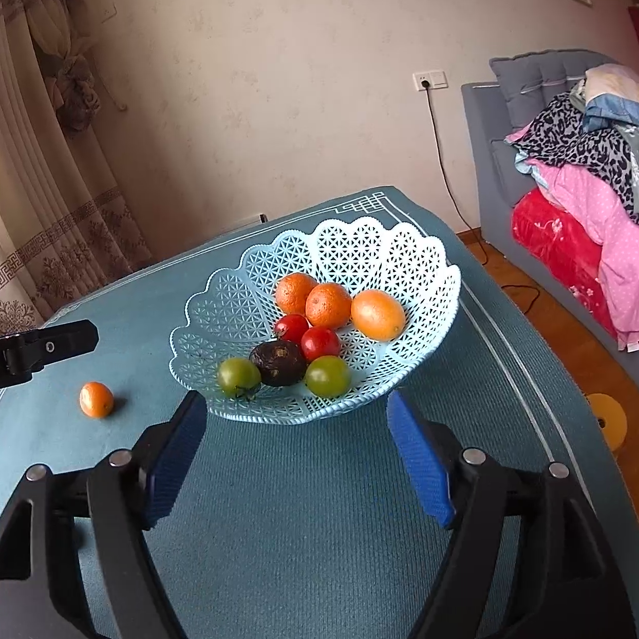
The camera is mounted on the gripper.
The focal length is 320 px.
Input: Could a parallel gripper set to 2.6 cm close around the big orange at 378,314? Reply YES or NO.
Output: NO
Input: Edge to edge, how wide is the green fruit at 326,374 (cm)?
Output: 2.9
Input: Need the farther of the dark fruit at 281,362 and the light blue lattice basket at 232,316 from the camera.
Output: light blue lattice basket
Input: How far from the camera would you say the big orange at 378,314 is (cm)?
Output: 21.9
